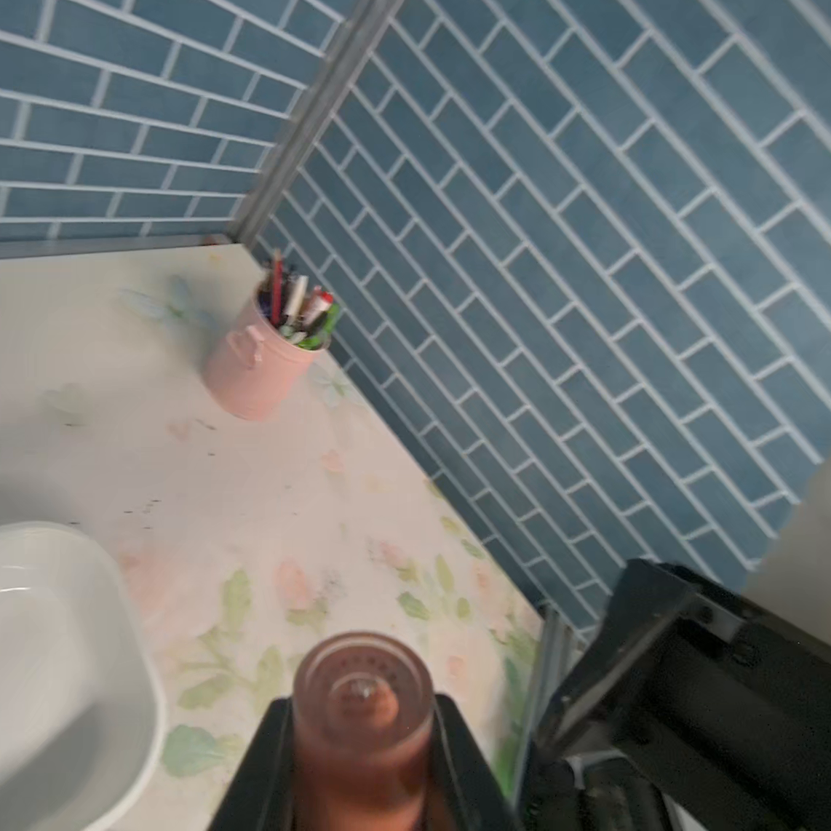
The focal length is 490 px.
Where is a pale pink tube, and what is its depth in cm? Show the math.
Pixel: (362, 693)
Endpoints: (294, 731), (431, 731)
Apparent span = 431 - 294 = 137 px
Physical span: about 2.1 cm
Depth = focal length * physical span / apparent span = 490 * 2.1 / 137 = 7.5 cm
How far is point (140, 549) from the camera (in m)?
0.397
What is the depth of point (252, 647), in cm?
41.4
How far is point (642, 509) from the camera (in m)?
0.642
